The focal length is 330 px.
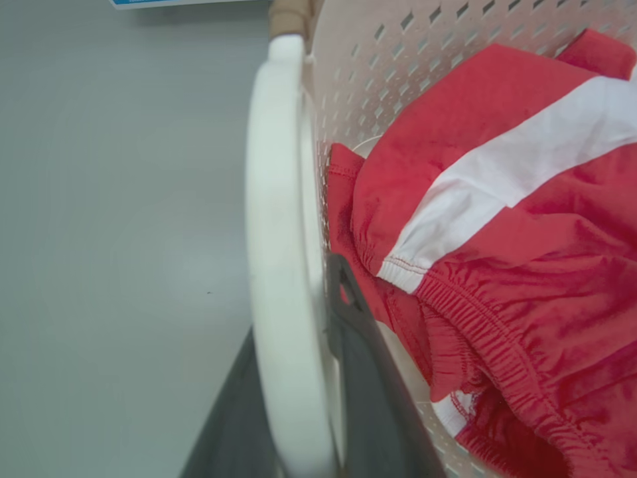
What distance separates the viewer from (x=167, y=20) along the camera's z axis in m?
0.221

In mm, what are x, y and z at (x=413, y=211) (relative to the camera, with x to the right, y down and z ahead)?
(44, -13, 149)

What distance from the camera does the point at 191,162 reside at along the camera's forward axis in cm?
21.6

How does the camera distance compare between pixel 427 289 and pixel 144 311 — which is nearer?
pixel 427 289

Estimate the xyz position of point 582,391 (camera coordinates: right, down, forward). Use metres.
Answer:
(0.118, 0.068, 0.138)

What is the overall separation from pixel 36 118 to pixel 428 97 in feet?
0.805

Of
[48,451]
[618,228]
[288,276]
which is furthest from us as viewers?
[48,451]

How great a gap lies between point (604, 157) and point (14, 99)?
34.7 cm

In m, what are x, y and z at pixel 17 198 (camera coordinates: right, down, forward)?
(-0.196, -0.027, 0.200)

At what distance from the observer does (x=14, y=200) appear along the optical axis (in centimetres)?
19.9

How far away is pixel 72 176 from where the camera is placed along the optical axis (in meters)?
0.206

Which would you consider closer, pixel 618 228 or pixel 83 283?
pixel 618 228

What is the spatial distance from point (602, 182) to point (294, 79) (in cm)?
16.1

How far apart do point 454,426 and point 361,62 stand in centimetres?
17.3

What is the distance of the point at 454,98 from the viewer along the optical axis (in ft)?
0.486

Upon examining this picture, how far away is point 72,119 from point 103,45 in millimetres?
56

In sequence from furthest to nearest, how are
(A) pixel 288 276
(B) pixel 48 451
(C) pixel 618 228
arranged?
(B) pixel 48 451
(C) pixel 618 228
(A) pixel 288 276

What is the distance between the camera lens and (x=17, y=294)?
0.194 m

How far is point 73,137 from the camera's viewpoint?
20.8 cm

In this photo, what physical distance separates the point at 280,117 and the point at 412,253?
0.336ft

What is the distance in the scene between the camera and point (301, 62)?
0.247 ft

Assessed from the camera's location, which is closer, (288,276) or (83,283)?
(288,276)

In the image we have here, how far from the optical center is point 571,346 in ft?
0.441
